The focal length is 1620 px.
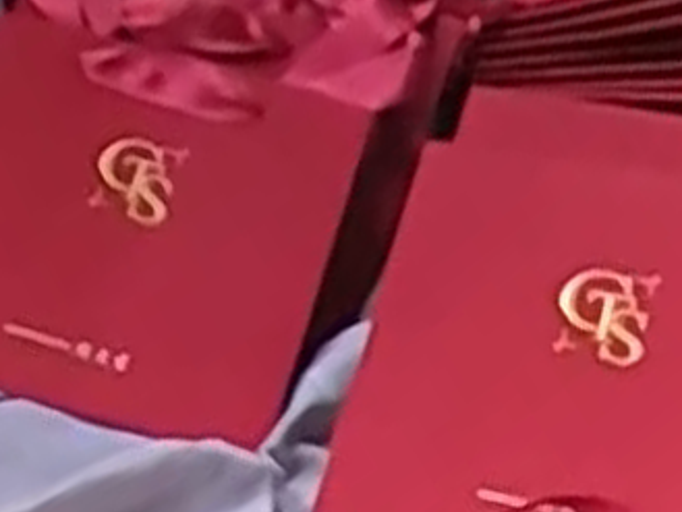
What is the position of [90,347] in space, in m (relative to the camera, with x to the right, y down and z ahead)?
(-0.080, 0.029, 0.515)

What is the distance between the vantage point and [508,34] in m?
0.660

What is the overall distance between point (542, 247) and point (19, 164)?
6.84 inches

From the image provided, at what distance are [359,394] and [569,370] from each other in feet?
0.211

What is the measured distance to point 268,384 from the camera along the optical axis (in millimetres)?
521

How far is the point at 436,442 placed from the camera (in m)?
0.496

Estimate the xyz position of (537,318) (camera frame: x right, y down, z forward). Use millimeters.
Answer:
(61, 20, 512)

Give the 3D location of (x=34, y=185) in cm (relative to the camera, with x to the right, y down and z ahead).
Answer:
(-10.2, -2.4, 53.6)

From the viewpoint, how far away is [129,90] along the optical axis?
56.0 cm

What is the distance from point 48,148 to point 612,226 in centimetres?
18.7

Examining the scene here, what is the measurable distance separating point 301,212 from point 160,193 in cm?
4.8

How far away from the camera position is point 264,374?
52.2 centimetres

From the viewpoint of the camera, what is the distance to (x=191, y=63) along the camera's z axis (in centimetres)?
57.0

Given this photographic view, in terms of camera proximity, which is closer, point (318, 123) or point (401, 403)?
point (401, 403)

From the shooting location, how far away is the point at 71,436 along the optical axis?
1.619ft

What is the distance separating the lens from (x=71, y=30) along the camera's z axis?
56.9 centimetres

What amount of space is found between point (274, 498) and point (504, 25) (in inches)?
10.01

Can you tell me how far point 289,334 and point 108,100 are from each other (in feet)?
0.344

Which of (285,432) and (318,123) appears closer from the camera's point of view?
(285,432)

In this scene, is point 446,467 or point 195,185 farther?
point 195,185

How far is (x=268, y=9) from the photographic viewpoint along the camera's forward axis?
59.8 cm
